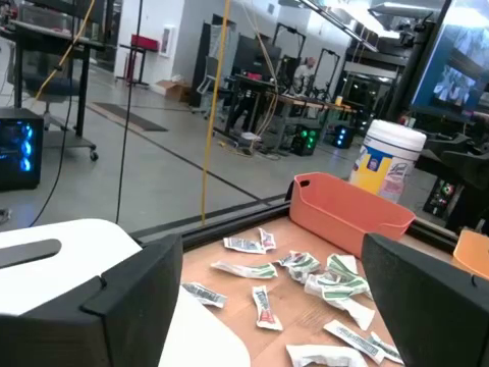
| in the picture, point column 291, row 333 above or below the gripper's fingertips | below |
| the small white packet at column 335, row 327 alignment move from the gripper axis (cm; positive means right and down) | (9, 20) |
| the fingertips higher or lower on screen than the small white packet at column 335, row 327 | higher |
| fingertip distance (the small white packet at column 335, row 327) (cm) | 29 |
